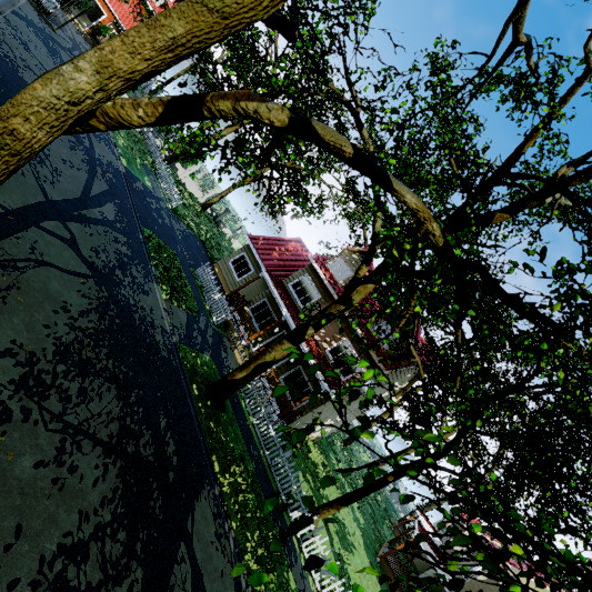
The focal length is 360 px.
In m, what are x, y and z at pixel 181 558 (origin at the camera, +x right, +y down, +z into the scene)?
(-2.42, 5.52, 7.61)

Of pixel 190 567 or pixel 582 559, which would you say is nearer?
pixel 582 559

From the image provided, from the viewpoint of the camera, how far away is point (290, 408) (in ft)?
56.6

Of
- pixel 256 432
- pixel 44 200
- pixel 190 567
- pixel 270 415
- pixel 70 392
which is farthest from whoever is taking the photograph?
pixel 270 415

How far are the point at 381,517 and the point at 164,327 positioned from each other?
31164 millimetres

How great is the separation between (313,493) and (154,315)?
12.2 m

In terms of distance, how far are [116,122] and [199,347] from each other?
11.7 m

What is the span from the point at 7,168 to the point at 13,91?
38.9 ft

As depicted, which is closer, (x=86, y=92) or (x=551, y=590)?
(x=86, y=92)

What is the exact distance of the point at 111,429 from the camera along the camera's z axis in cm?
773

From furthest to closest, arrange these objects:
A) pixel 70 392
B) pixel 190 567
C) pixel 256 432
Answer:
pixel 256 432
pixel 190 567
pixel 70 392

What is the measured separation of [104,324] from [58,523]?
5099 millimetres

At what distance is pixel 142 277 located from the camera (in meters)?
13.7

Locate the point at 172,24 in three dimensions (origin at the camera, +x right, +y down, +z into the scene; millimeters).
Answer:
(-1282, -2808, 3604)

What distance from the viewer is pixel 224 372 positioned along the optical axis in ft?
52.4

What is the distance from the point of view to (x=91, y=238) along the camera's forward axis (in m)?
11.5

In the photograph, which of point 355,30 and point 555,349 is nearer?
point 555,349

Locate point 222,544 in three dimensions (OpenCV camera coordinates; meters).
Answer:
(-1.88, 6.34, 9.21)

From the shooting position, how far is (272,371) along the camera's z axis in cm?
1834

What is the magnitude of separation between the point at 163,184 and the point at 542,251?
946 inches

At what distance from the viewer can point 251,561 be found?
983 cm

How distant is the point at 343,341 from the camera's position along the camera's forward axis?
19841mm

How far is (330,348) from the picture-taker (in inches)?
782
